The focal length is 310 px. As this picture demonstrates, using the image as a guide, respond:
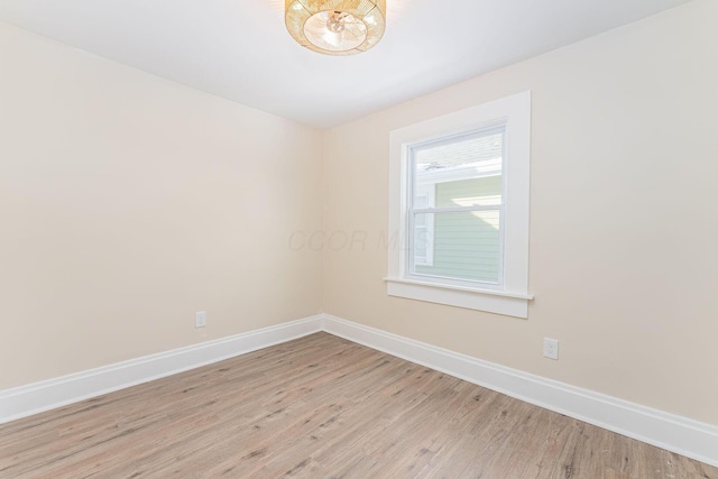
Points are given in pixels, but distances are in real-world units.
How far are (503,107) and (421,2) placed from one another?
996 millimetres

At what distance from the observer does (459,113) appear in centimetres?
248

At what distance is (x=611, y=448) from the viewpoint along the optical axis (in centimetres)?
163

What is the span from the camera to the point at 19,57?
1.87 metres

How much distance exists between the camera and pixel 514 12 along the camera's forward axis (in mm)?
1696

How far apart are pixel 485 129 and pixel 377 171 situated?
3.51ft

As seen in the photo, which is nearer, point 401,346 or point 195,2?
point 195,2

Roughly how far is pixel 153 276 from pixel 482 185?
2.72 meters

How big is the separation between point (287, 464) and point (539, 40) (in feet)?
9.30

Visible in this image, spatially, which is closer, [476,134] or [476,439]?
[476,439]

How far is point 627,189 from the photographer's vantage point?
5.82 ft

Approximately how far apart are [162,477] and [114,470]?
25 cm

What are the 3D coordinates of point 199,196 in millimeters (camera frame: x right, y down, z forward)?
(-1378, -368, 2633)

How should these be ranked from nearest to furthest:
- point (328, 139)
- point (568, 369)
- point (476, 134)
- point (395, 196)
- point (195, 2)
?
point (195, 2)
point (568, 369)
point (476, 134)
point (395, 196)
point (328, 139)

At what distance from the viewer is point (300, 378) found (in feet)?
7.93

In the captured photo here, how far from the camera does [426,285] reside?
2.68 metres

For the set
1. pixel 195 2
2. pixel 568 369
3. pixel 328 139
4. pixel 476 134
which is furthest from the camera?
pixel 328 139

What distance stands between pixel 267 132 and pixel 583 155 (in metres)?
2.68

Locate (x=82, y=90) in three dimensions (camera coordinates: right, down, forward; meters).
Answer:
(-1.88, -1.01, 2.07)

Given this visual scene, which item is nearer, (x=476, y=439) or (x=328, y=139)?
(x=476, y=439)

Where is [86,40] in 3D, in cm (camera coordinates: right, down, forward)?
(-176, -128, 197)

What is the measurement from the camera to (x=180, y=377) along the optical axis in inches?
94.7

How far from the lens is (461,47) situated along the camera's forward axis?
2004mm
